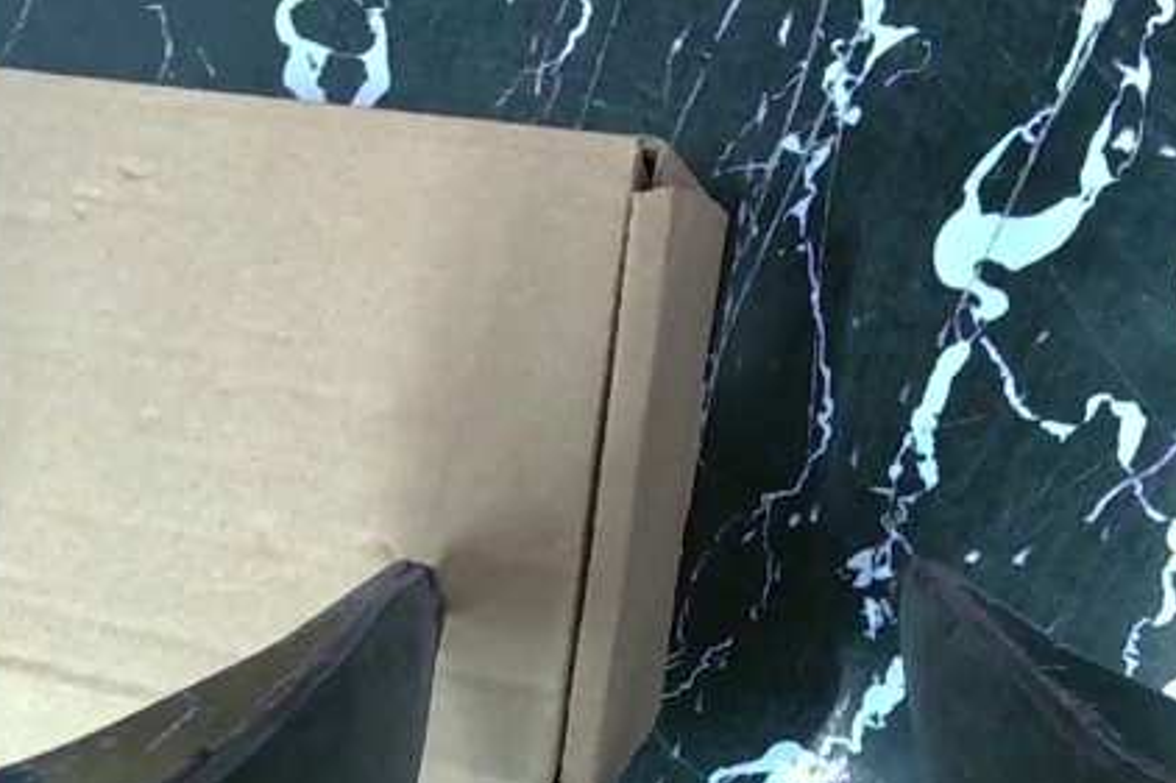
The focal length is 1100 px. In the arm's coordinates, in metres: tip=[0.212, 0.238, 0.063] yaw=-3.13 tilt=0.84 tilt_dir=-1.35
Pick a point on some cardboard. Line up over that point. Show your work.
Cardboard: at (151, 360)
Spot straight below the gripper: (742, 544)
Error right in the image ≈ -0.077 m
Error up in the image ≈ 0.034 m
Image right, in the arm's axes = (cos(yaw), sin(yaw)) = (cos(-3.13), sin(-3.13)) = (-1.000, -0.012)
Image up, in the arm's axes = (-sin(yaw), cos(yaw)) = (0.012, -1.000)
Move = error right × image right + error up × image up = -0.077 × (-1.000, -0.012) + 0.034 × (0.012, -1.000) = (0.077, -0.033) m
Target = tip + move = (0.212, 0.238) + (0.077, -0.033) = (0.289, 0.205) m
Length of the move = √(0.077² + (-0.033)²) = 0.084 m
Lined up already (within 0.02 m)? 0.084 ≥ 0.02, so no
